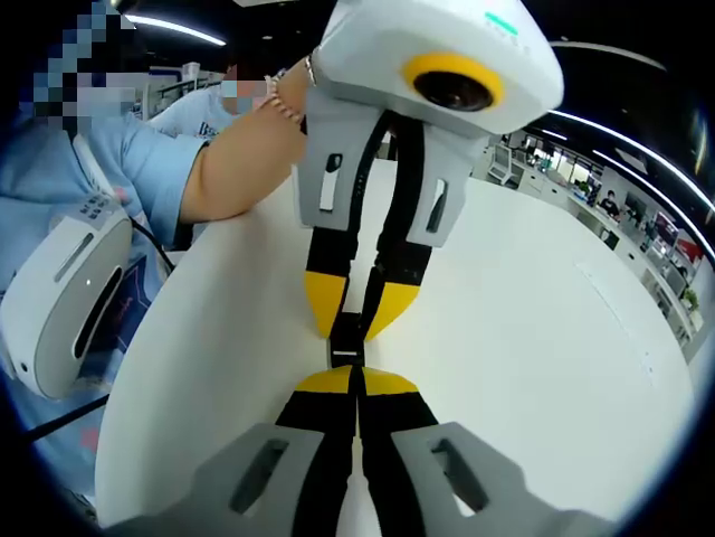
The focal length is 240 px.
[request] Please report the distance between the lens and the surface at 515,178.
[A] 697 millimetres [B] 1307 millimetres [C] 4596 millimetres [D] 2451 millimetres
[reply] D
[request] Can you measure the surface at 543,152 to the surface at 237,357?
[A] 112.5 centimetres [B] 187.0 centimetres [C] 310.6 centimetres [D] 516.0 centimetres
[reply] D
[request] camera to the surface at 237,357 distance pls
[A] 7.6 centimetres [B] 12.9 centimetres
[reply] B
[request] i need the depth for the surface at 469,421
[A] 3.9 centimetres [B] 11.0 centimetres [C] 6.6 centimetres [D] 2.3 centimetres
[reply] B
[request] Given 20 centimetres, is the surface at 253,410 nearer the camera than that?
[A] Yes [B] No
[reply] A
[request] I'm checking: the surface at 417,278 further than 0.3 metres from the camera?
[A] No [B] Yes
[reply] A
